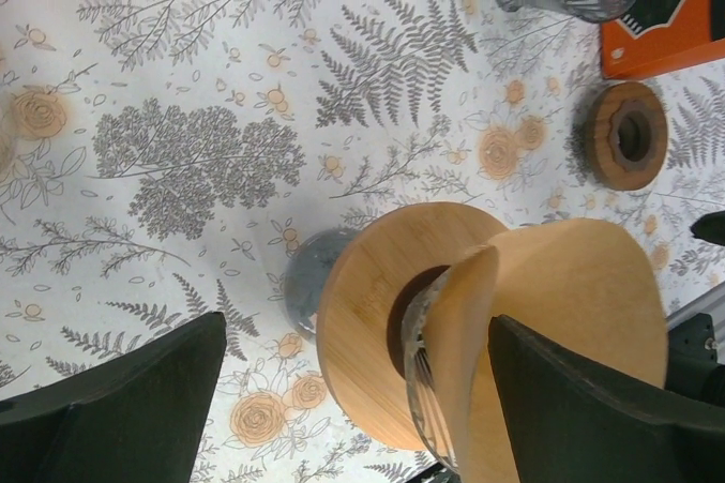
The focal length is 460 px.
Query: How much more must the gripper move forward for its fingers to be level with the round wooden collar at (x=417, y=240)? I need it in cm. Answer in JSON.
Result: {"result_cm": 6.0}
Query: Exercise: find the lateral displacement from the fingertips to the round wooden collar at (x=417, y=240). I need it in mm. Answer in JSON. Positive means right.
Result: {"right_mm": 26}
